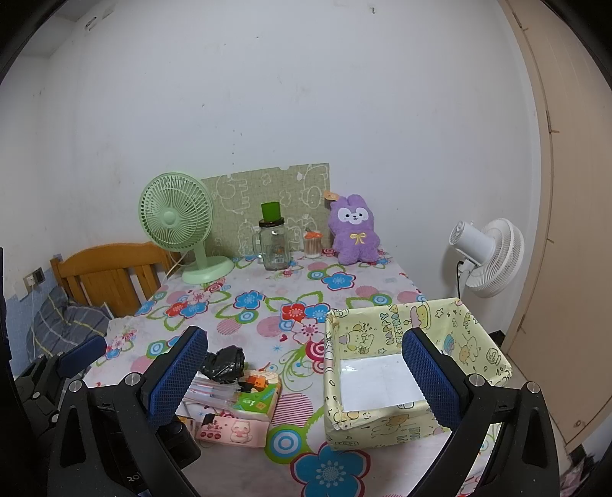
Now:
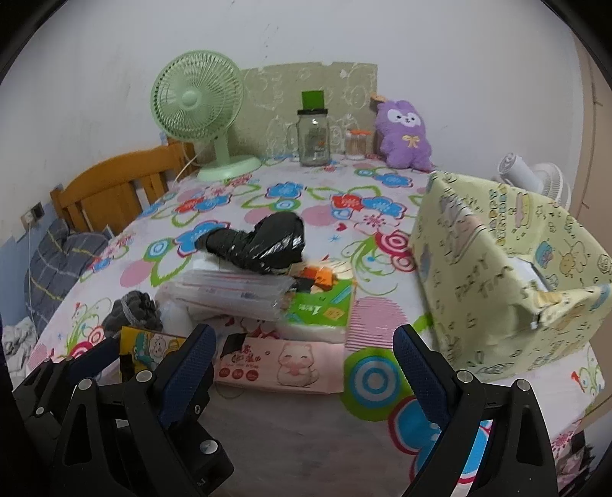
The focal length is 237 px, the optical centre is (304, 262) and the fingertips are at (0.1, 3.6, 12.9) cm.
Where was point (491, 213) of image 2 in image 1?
[385, 328]
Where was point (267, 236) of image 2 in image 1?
[222, 363]
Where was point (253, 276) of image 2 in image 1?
[216, 384]
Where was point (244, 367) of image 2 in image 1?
[213, 431]
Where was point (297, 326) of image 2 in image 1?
[241, 411]
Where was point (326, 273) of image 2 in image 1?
[261, 380]
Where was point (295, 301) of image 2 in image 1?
[241, 398]
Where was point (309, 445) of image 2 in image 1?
[246, 473]
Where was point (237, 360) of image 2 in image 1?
[210, 428]
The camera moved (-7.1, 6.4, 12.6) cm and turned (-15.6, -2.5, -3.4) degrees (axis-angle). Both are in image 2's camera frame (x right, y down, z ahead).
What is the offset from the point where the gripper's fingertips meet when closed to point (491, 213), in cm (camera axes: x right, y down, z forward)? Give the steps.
Match in image 1: (385, 328)
Lens distortion: too large to triangulate
Estimated depth ~ 18.0 cm
Right of the camera ~ 19.1 cm
Down from the camera ~ -5.0 cm
Offset = (right, down, depth) - fingertips = (19.1, -5.0, 18.0) - (0.1, 3.6, 12.9) = (19.0, -8.6, 5.1) cm
If I closed now, would that point be between the fingertips? no
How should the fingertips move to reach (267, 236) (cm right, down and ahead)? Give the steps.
Match in image 1: (222, 363)
Lens distortion: too large to triangulate
Estimated depth ~ 16.6 cm
Right of the camera = (x - centre x) * depth / focal length = (267 - 304) * 16.6 / 237 = -2.6 cm
Down from the camera = (y - centre y) * depth / focal length = (236 - 262) * 16.6 / 237 = -1.8 cm
Offset = (right, down, depth) - fingertips = (-2.6, -1.8, 16.6) - (0.1, 3.6, 12.9) = (-2.7, -5.4, 3.7) cm
If I closed now, would that point be between the fingertips? no
